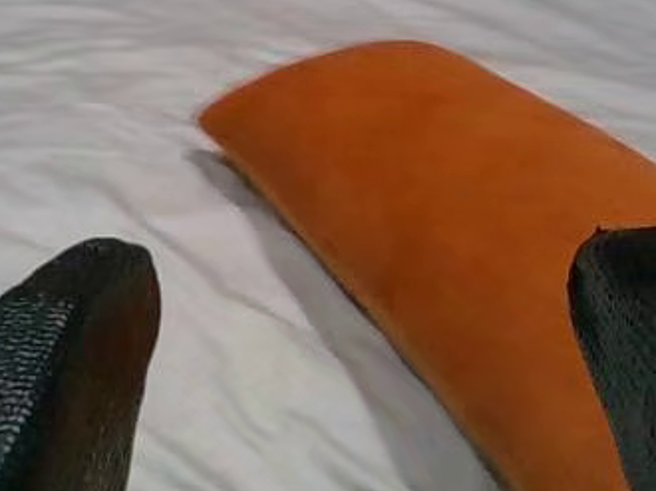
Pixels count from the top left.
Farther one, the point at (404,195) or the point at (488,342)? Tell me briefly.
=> The point at (404,195), by depth.
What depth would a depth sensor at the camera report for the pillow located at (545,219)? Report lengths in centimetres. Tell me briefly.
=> The pillow located at (545,219) sits about 45.5 centimetres away.
